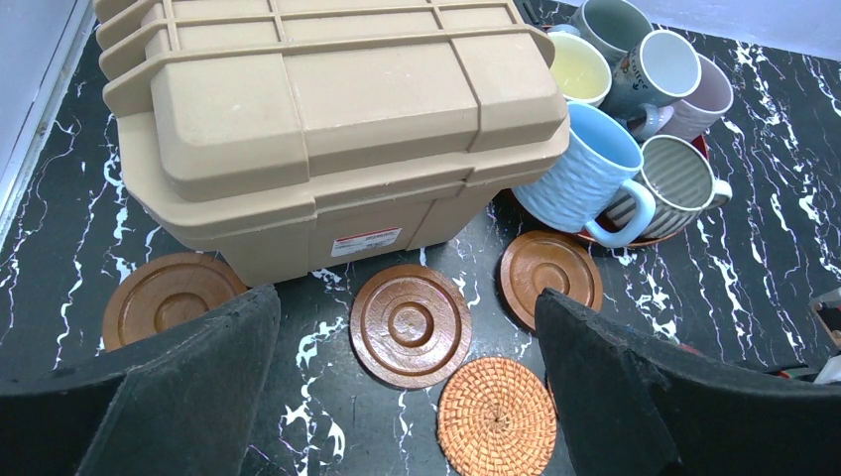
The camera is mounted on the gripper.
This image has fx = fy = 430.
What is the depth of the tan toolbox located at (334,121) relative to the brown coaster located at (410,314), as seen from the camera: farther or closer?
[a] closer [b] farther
[a]
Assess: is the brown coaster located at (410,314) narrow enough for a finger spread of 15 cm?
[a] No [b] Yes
[b]
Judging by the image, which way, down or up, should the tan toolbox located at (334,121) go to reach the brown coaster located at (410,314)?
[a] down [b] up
[a]
